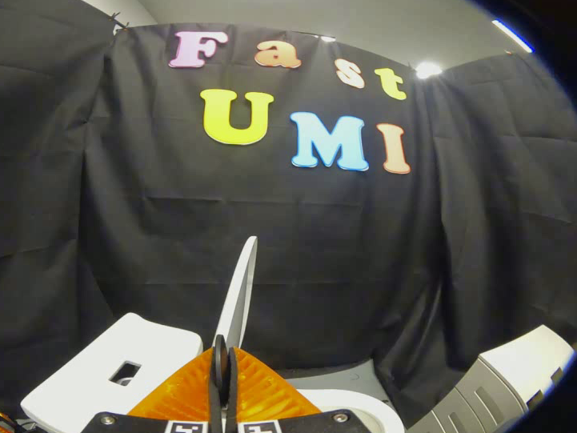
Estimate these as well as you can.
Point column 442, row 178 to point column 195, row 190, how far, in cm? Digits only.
126.8
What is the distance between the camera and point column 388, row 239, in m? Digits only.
1.258
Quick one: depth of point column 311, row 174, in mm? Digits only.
1200
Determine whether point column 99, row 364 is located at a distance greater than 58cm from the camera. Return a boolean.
False
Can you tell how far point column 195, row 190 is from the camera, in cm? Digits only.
105.8
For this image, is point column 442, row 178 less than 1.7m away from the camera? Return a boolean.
True
